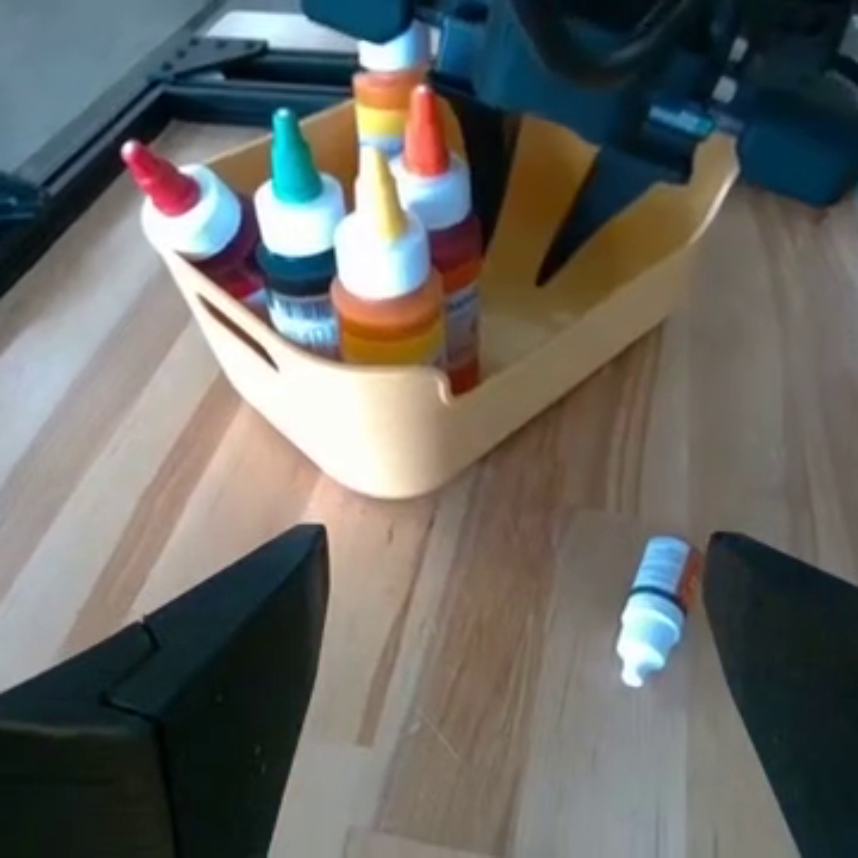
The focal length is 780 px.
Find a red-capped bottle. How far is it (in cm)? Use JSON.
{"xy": [196, 218], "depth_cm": 23.8}
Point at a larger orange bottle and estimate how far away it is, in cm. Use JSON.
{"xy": [387, 289], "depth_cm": 22.0}
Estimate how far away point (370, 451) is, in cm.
25.2
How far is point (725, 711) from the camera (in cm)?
22.6
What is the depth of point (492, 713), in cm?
22.7
